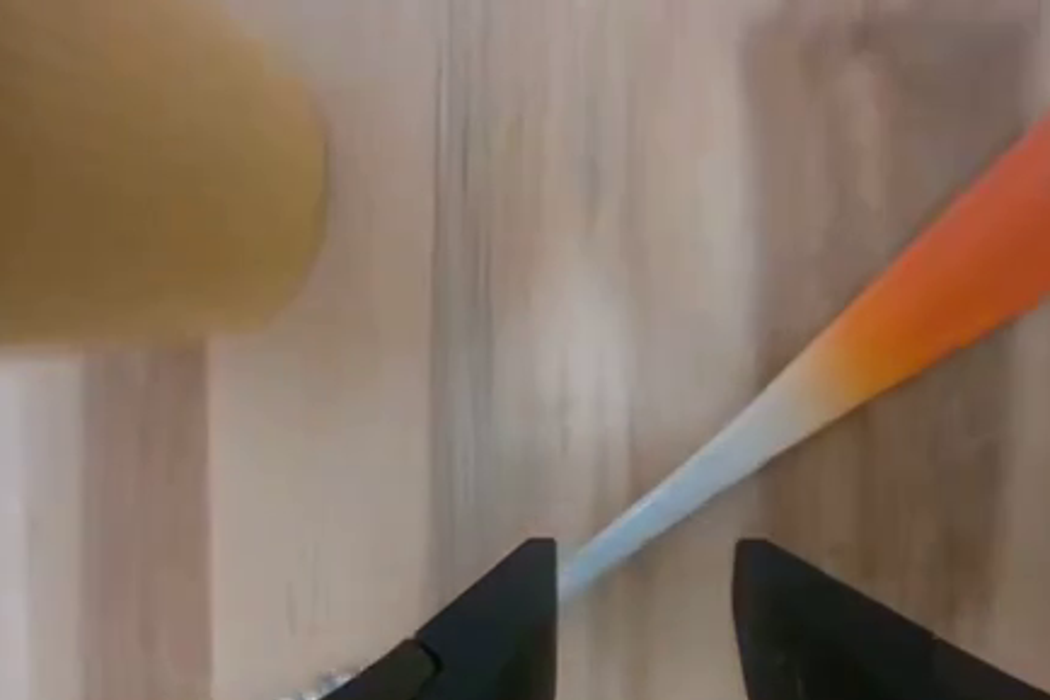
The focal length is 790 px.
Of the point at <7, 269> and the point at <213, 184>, the point at <213, 184> is lower.
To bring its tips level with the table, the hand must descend 1.7cm.
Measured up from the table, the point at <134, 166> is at 4.3cm.
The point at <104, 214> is 4.7cm above the table.
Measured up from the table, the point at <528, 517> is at 0.0cm.
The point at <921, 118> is 0.0cm above the table.
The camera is 12.4cm above the table.
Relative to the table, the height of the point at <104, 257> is 4.4cm.
